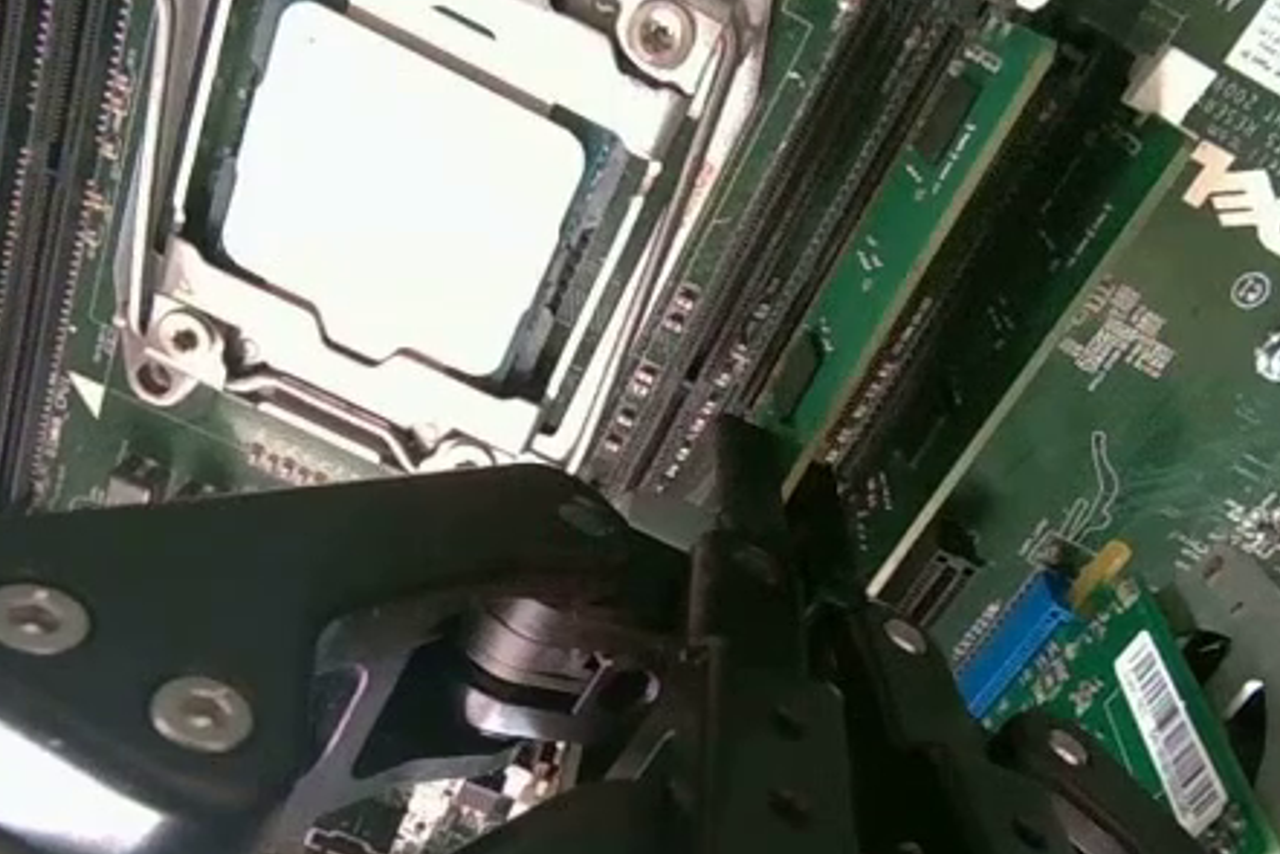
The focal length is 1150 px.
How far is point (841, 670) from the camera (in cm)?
12.5
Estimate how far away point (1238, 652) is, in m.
0.141
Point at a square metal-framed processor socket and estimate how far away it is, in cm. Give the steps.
Location: (447, 123)
Endpoints: (145, 118), (702, 211)
Apparent size = √((702 − 145)² + (211 − 118)²) = 565 px
Real size ≈ 7.8 cm
Distance = focal length × real size / apparent size = 1150 × 7.8 / 565 = 15.9 cm
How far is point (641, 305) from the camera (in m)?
0.165
